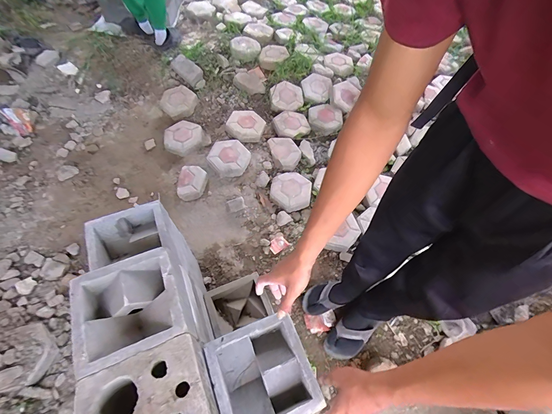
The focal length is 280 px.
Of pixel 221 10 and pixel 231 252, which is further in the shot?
pixel 221 10

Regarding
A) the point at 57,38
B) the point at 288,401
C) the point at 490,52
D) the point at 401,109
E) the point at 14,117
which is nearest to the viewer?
the point at 490,52

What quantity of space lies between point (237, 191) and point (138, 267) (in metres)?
0.81

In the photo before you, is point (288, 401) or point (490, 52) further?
point (288, 401)

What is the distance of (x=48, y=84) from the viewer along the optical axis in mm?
1452

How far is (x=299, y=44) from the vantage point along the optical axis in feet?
6.49

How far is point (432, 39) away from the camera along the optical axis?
27.7cm

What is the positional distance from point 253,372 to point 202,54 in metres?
1.87

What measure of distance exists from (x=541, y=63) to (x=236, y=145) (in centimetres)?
132.9

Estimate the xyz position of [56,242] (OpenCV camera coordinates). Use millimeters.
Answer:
(-959, 155, 1213)

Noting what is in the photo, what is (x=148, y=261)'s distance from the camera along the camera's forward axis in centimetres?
60.5

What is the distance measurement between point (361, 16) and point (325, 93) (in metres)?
1.11

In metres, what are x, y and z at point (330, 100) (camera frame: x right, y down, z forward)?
(0.340, -0.660, 1.721)

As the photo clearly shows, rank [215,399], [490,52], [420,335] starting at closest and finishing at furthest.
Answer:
[490,52] → [215,399] → [420,335]

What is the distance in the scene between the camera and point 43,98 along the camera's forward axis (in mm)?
1446

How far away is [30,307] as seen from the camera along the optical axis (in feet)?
3.45

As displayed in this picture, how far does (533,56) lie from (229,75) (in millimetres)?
1775

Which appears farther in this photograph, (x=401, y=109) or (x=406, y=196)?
(x=406, y=196)

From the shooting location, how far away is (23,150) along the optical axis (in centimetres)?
134.8

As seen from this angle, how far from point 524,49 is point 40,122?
72.94 inches

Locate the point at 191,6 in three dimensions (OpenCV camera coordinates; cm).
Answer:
(-71.7, -169.8, 234.4)

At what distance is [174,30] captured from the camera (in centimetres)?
193.7

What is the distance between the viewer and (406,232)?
702 millimetres
